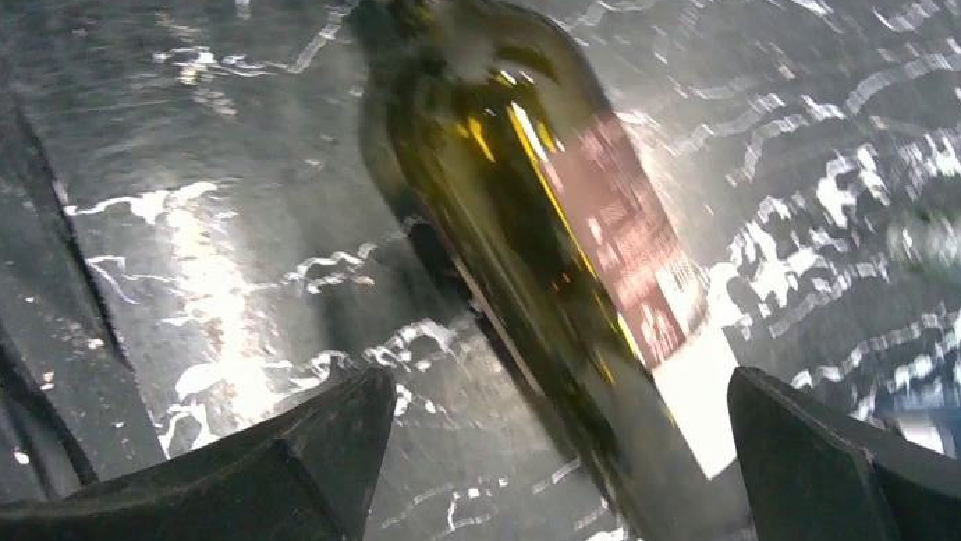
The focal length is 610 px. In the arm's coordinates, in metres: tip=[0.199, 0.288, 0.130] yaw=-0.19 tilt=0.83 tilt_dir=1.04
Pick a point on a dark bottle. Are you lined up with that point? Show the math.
Dark bottle: pixel (520, 165)
Where the gripper would land if it went straight down: (470, 320)
Offset right in the image ≈ 0.002 m
Offset up in the image ≈ 0.055 m
Image right, in the arm's axes = (cos(yaw), sin(yaw)) = (cos(-0.19), sin(-0.19)) = (0.982, -0.189)
Image up, in the arm's axes = (-sin(yaw), cos(yaw)) = (0.189, 0.982)
Move = offset right · image right + offset up · image up = 0.002 · (0.982, -0.189) + 0.055 · (0.189, 0.982) = (0.012, 0.054) m
Target = tip + move = (0.199, 0.288) + (0.012, 0.054) = (0.211, 0.342) m
Length of the move = √(0.012² + 0.054²) = 0.055 m
Lined up (within 0.02 m)? 0.055 ≥ 0.02, so no
